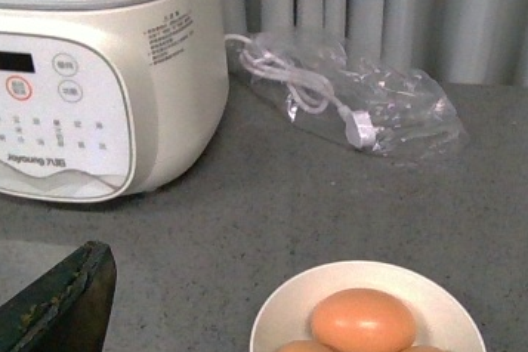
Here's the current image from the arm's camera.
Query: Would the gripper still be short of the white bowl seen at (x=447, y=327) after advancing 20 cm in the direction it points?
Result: no
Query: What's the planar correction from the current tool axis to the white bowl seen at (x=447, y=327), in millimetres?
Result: You'd move 74 mm right and 184 mm down.
